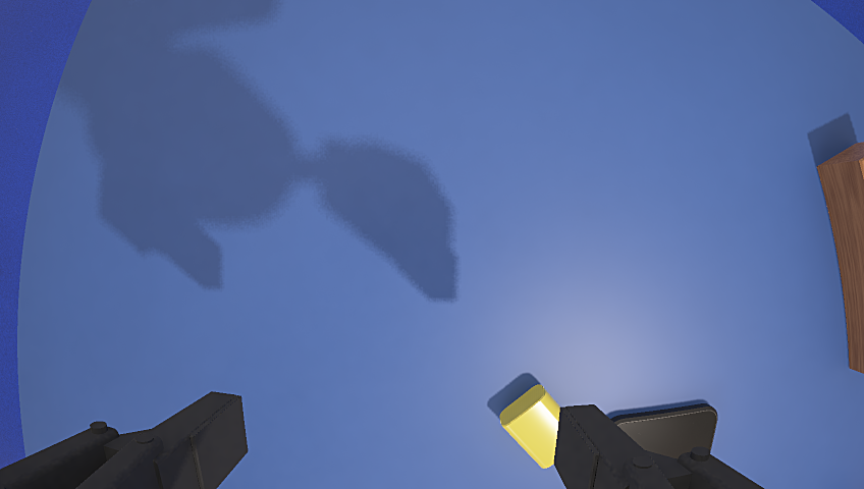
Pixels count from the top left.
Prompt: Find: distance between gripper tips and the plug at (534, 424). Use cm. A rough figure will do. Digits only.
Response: 9

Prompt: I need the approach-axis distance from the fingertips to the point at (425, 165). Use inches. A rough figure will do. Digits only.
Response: 3

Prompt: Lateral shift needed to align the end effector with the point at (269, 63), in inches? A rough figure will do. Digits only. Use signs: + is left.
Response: +3

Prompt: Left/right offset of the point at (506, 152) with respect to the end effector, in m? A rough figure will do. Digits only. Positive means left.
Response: -0.04

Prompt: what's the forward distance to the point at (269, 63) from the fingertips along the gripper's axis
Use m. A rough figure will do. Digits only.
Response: 0.09

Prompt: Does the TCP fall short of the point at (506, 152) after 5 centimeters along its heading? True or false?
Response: true

